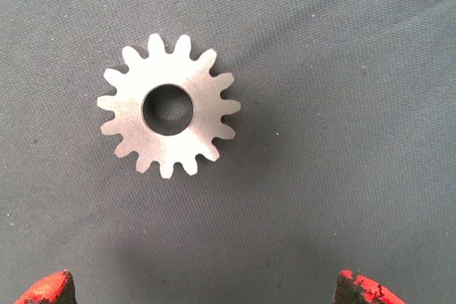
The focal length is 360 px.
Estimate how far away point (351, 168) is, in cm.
13.4
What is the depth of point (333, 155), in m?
0.132
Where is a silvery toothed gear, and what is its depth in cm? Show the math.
Location: (164, 68)
Edge pixels: (134, 151), (209, 49)
Size in pixels = √((209 - 134)² + (151 - 49)²) = 127 px
Actual size ≈ 4.2 cm
Distance = focal length · actual size / size in pixels = 360 · 4.2 / 127 = 11.9 cm
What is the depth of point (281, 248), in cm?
14.8
